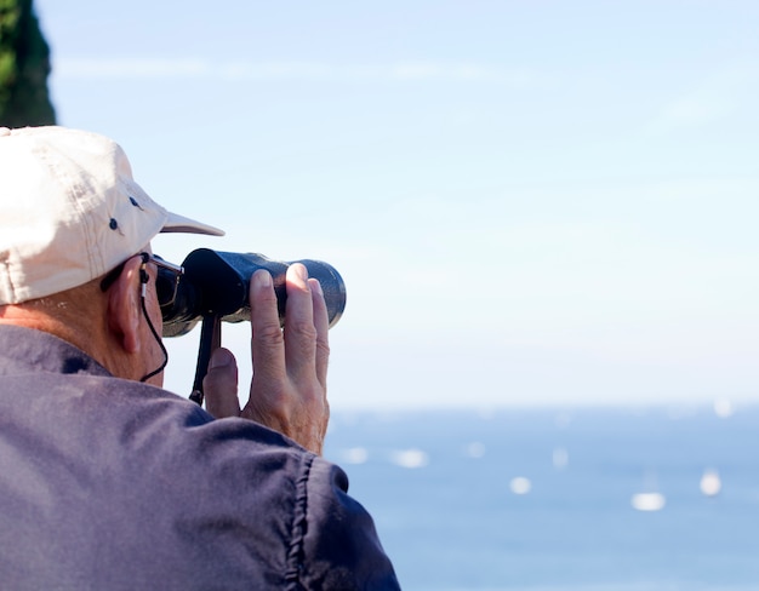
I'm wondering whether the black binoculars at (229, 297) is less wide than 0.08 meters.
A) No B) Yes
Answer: A
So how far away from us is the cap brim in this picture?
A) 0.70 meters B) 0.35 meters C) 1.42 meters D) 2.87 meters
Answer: C
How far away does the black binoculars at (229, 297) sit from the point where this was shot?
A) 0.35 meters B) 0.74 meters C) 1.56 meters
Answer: C
